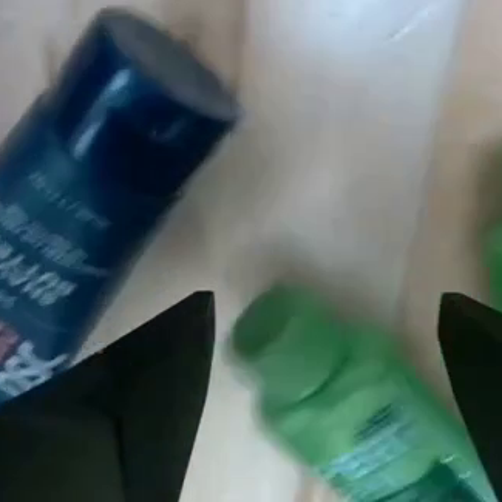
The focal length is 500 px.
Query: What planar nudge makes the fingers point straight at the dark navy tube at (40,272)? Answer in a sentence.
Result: Move 5.4 cm to the left and 1.6 cm up to align with the dark navy tube at (40,272).
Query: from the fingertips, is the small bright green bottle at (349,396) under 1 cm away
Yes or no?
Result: No
